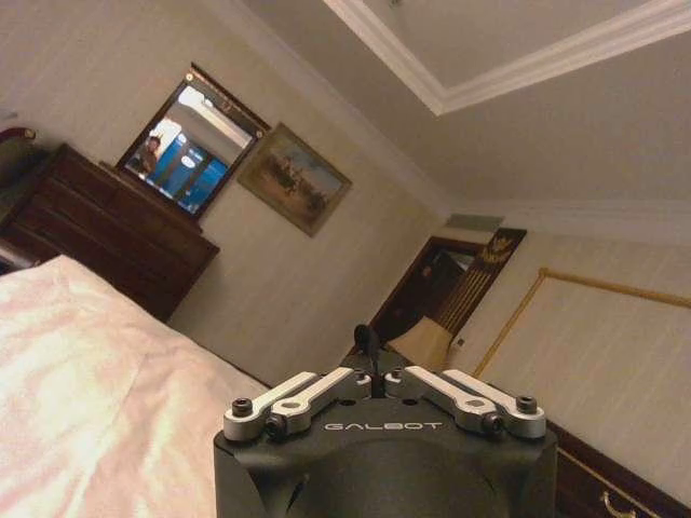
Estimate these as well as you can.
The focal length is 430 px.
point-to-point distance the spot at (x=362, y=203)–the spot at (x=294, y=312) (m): 1.12
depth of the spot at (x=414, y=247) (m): 4.00
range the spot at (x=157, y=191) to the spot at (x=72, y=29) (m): 1.18
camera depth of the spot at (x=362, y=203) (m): 3.76
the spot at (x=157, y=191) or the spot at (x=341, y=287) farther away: spot at (x=341, y=287)
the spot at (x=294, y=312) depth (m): 3.71
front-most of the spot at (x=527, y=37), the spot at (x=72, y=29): spot at (x=527, y=37)
